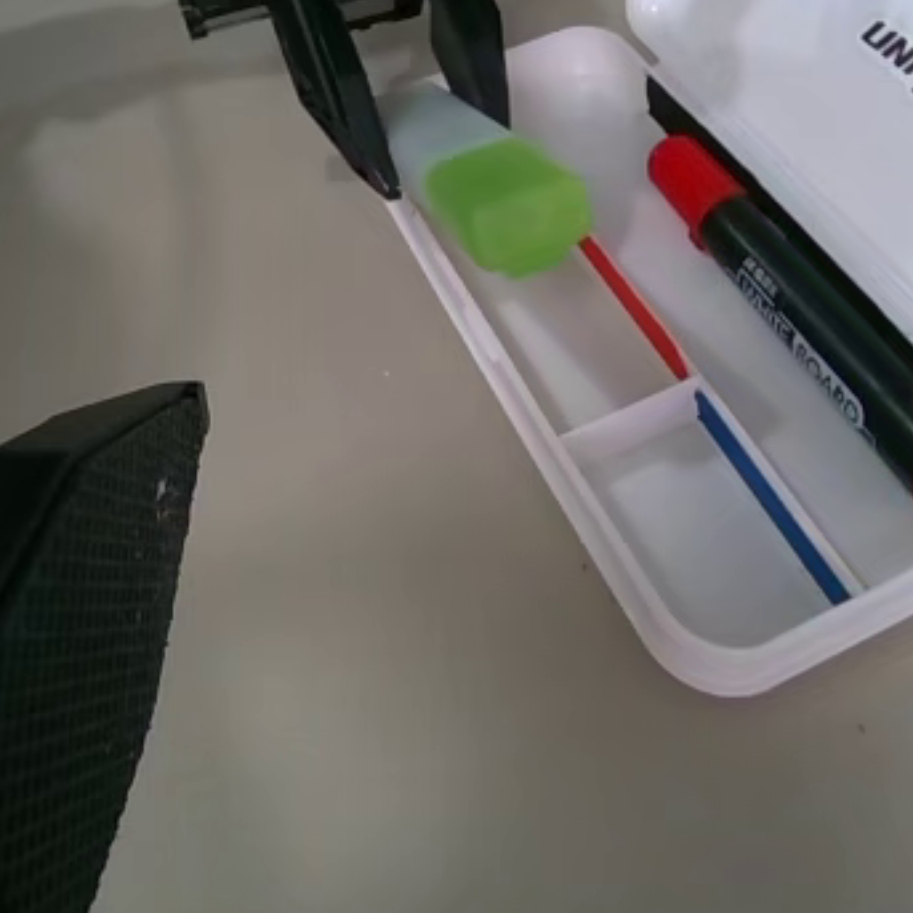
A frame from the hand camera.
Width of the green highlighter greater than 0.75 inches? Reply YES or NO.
YES.
